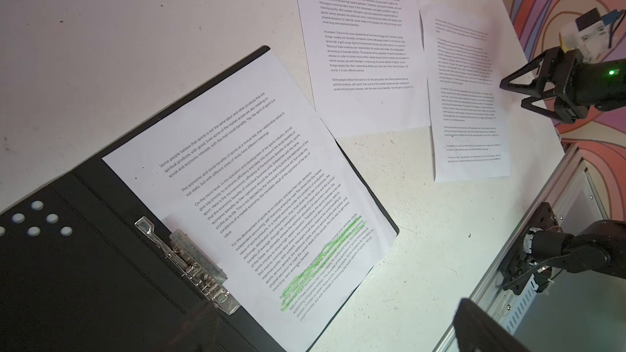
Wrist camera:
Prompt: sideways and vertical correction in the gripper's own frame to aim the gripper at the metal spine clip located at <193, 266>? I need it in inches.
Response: 5.6in to the left; 4.0in down

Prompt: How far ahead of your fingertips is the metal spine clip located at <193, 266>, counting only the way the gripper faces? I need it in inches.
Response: 5.1in

